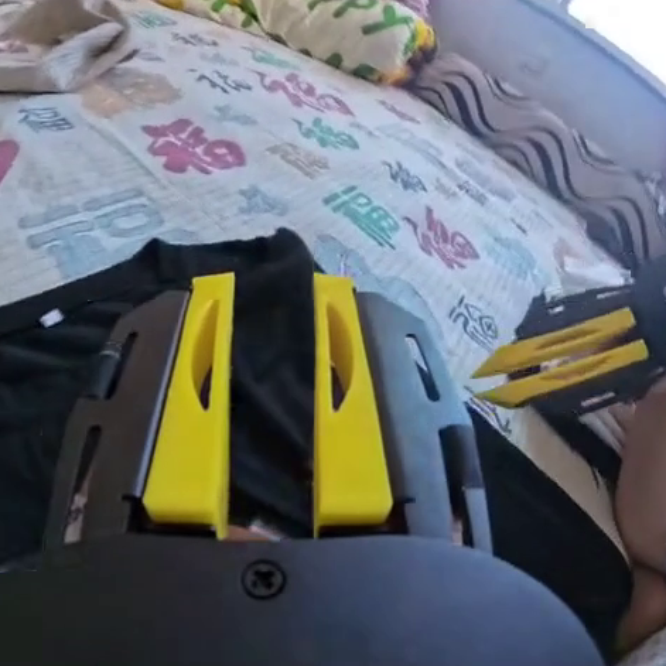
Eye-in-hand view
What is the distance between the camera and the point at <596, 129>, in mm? 1299 mm
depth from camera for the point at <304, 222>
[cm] 46.8 cm
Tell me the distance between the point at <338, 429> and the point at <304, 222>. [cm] 41.9 cm
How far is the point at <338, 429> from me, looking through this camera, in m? 0.079 m
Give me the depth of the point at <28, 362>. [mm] 221 mm
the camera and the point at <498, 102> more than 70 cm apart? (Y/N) Y
